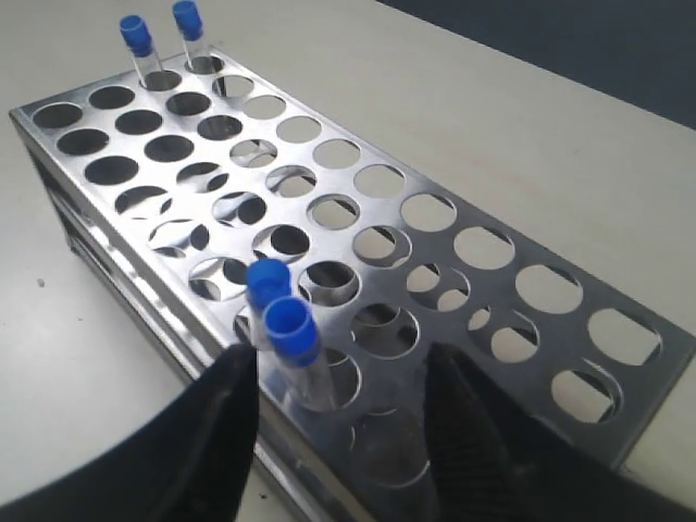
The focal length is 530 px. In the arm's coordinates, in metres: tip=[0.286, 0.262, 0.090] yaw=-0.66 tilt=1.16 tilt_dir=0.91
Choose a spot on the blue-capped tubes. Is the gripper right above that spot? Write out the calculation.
Blue-capped tubes: at (291, 330)
Going straight down, the gripper lands at: (340, 439)
Error right in the picture ≈ -0.013 m
Error up in the picture ≈ 0.013 m
Picture right, in the arm's axes = (cos(yaw), sin(yaw)) = (cos(-0.66), sin(-0.66)) = (0.790, -0.613)
Picture up, in the arm's axes = (-sin(yaw), cos(yaw)) = (0.613, 0.790)
Move = error right * picture right + error up * picture up = -0.013 * (0.790, -0.613) + 0.013 * (0.613, 0.790) = (-0.002, 0.018) m
Target = tip + move = (0.286, 0.262) + (-0.002, 0.018) = (0.284, 0.280) m
Length of the move = sqrt((-0.002)^2 + 0.018^2) = 0.018 m
Lined up (within 0.02 m)? 0.018 < 0.02, so yes
